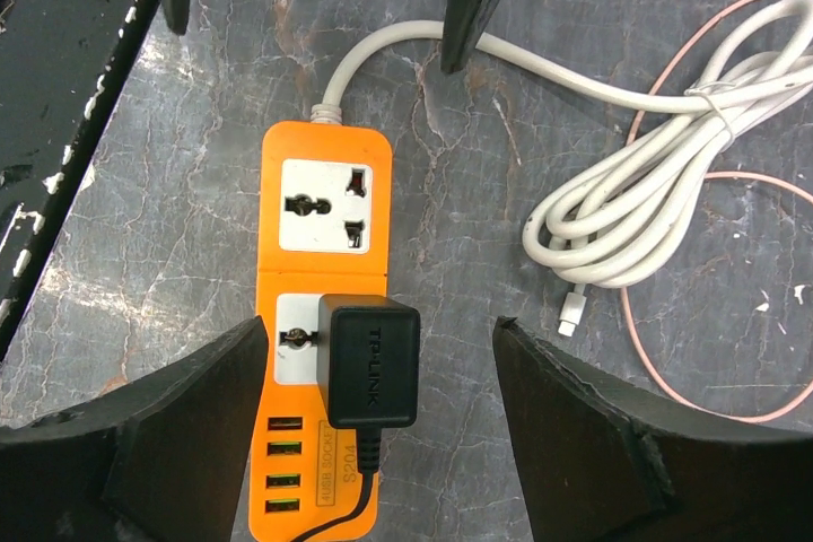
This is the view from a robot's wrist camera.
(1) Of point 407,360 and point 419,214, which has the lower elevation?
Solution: point 419,214
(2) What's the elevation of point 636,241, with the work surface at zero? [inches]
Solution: 1.7
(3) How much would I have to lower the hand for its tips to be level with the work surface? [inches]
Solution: 2.7
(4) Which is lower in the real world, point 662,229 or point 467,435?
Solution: point 467,435
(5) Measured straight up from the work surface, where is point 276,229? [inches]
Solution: 1.2
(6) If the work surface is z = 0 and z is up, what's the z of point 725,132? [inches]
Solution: 1.4
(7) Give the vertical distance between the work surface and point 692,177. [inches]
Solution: 1.6
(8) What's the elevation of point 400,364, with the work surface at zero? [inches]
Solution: 3.1
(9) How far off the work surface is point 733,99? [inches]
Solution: 1.5
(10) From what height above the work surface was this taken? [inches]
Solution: 8.4
